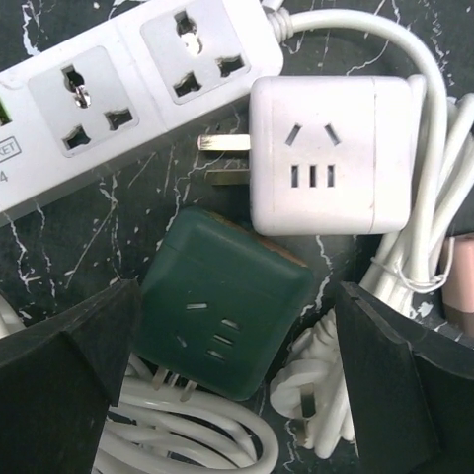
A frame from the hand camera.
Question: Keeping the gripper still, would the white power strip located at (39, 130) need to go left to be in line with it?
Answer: No.

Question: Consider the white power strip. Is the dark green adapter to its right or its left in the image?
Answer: Right.

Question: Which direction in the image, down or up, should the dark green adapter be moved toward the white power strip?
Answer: Up.

